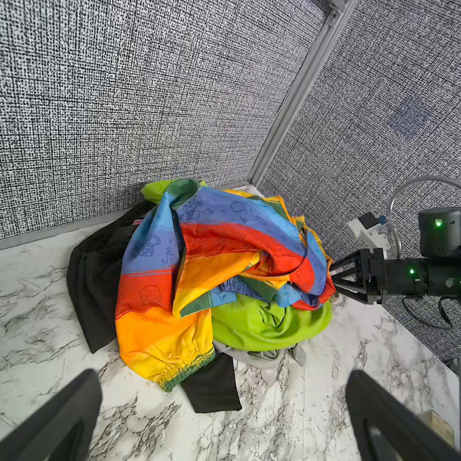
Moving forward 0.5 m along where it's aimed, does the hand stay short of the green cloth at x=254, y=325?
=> nope
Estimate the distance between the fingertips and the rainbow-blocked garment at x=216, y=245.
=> 0.269 m from the fingertips.
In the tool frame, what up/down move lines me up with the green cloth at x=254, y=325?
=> It's 0.184 m down.
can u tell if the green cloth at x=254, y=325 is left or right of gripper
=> Confirmed: right.
